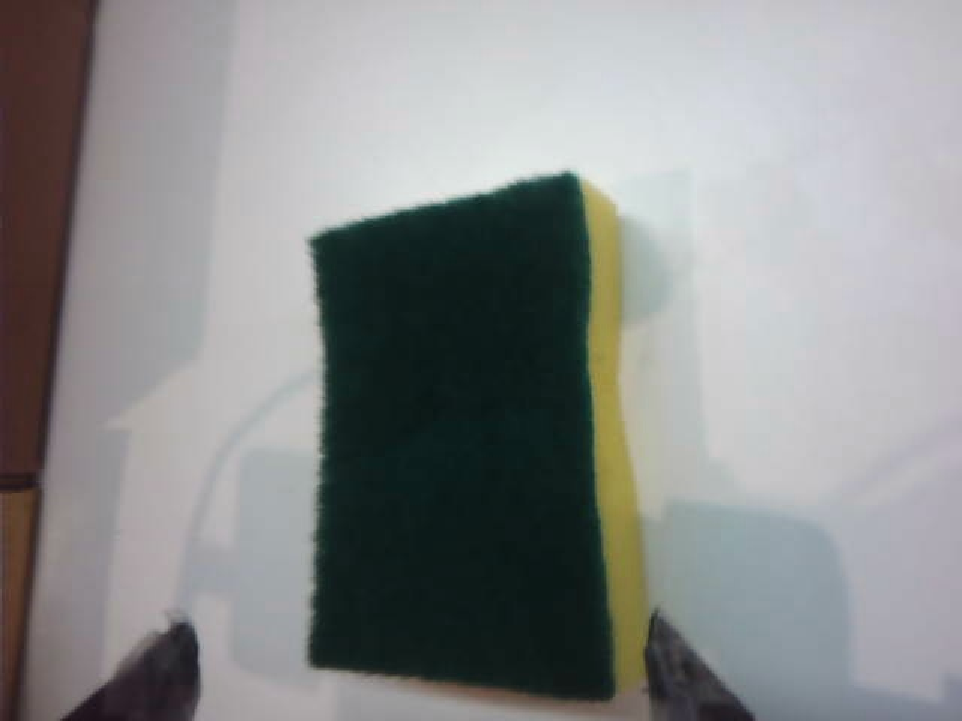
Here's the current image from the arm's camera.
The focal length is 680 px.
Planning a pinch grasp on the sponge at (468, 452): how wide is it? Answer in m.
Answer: Approximately 0.072 m.
